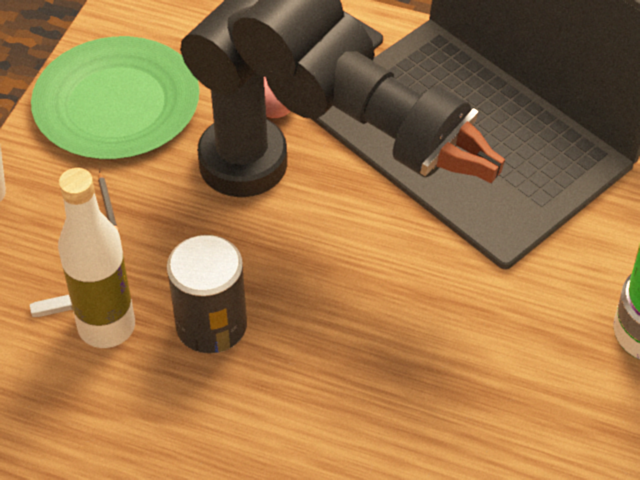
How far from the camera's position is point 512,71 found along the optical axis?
1732mm

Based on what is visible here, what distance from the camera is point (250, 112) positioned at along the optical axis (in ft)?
5.136

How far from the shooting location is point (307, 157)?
1.679 meters

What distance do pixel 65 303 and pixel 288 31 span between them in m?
0.383

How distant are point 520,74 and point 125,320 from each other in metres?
0.556

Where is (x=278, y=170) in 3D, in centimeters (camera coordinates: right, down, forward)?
(-4.6, -7.7, 163.5)

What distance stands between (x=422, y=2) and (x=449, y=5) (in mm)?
1173

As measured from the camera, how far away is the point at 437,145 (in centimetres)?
140.1

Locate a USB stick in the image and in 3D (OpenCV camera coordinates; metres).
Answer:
(51, 306), at (-0.280, 0.069, 1.543)

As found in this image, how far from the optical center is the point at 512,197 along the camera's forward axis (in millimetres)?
1625

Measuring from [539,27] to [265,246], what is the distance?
0.397 metres

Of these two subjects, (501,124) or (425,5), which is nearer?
(501,124)

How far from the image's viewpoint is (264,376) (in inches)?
59.01

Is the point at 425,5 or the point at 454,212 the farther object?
the point at 425,5

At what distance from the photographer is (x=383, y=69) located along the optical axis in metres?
1.432

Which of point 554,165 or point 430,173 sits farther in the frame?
point 554,165

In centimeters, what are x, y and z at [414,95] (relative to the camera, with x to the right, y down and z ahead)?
(9.0, -13.8, 141.7)

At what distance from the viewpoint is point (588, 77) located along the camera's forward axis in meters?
1.642

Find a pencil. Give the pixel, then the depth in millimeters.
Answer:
(107,200), 1633 millimeters
